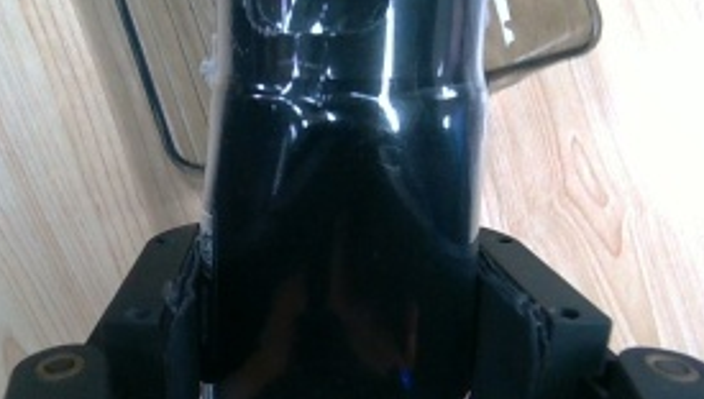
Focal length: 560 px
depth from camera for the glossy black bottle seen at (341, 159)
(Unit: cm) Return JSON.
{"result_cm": 7.7}
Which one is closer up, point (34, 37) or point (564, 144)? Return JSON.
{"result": "point (34, 37)"}
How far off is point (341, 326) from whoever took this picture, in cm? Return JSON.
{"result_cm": 7.9}
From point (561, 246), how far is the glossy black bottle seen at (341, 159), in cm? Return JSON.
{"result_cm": 23.0}
